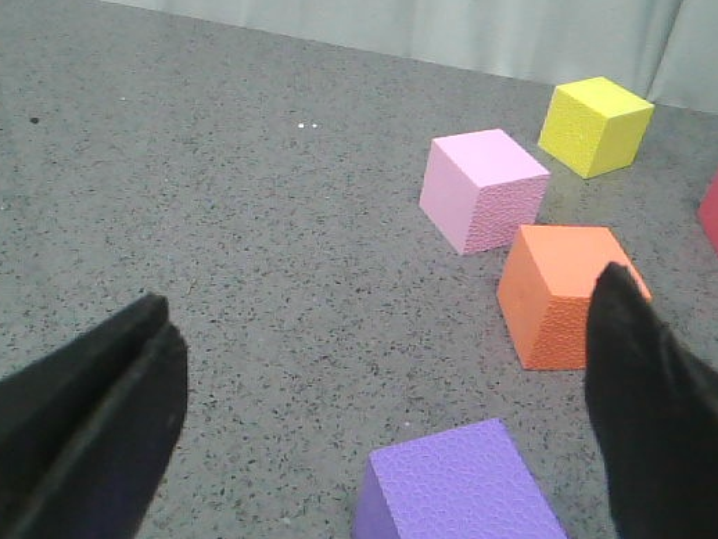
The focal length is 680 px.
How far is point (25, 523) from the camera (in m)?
0.067
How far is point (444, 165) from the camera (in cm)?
46.3
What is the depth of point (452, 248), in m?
0.470
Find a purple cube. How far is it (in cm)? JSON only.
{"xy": [458, 502], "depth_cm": 25.6}
